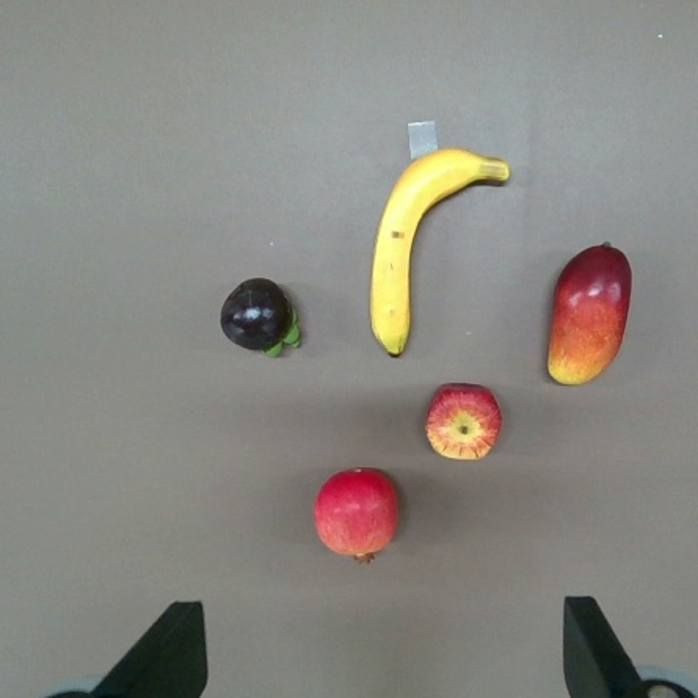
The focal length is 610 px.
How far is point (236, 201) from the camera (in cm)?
54.1
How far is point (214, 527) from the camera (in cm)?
60.4
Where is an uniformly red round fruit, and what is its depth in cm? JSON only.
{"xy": [356, 501], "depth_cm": 52.9}
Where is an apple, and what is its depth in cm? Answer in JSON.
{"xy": [465, 416], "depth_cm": 51.5}
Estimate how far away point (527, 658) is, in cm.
62.0
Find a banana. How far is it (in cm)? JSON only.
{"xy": [441, 173], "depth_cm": 50.1}
